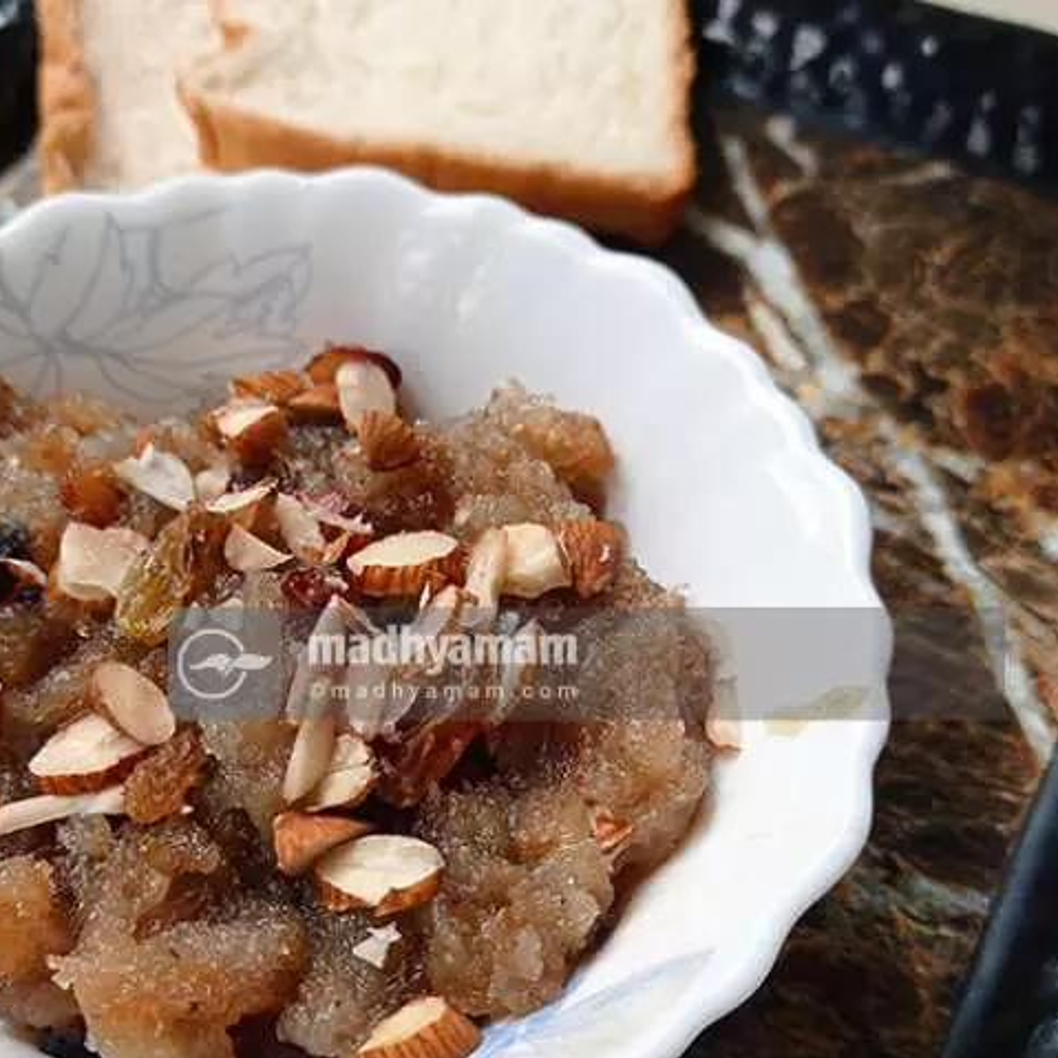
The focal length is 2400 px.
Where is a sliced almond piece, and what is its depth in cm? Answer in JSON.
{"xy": [378, 873], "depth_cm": 21.4}
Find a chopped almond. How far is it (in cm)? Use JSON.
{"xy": [58, 809], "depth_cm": 22.1}
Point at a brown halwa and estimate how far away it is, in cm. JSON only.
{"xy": [252, 811], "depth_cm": 21.9}
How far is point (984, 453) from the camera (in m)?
0.287
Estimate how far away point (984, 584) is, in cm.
27.4
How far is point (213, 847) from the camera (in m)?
0.218
